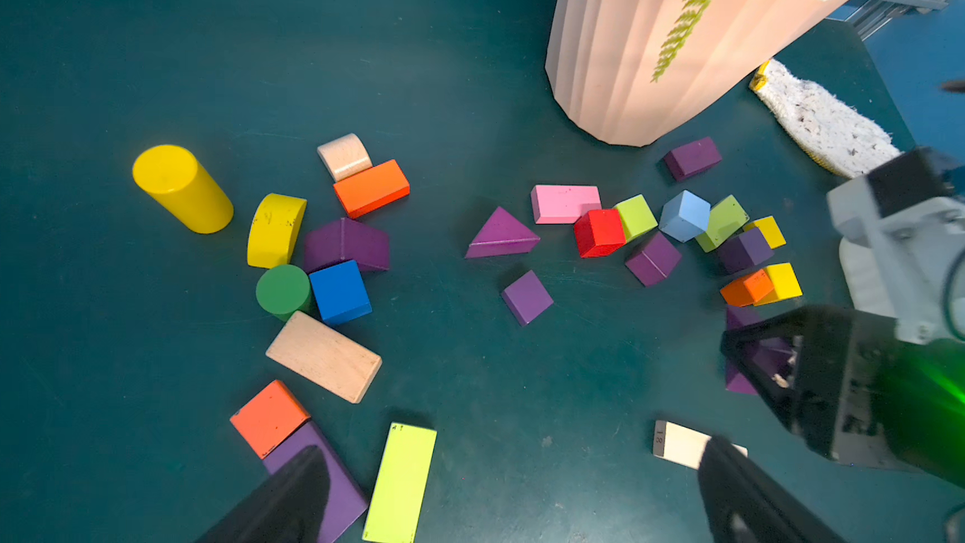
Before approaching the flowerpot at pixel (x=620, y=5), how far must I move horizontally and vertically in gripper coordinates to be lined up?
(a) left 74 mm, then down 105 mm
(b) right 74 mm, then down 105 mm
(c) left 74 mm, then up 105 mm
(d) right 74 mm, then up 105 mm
d
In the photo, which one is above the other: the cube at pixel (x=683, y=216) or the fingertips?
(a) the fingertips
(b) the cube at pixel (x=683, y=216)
b
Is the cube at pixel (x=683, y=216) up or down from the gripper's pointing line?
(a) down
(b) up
a
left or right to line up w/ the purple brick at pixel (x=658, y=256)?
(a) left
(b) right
b
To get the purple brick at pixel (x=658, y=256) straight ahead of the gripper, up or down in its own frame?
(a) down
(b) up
a
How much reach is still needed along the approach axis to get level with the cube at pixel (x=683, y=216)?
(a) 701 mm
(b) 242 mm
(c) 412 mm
b
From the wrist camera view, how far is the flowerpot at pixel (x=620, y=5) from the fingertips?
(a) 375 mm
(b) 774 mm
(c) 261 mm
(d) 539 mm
c
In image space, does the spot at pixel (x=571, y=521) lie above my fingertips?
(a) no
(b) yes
a
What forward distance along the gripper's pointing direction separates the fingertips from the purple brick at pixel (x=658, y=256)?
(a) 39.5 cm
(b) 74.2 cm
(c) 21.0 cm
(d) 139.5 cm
c
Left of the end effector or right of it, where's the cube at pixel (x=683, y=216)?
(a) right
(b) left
a
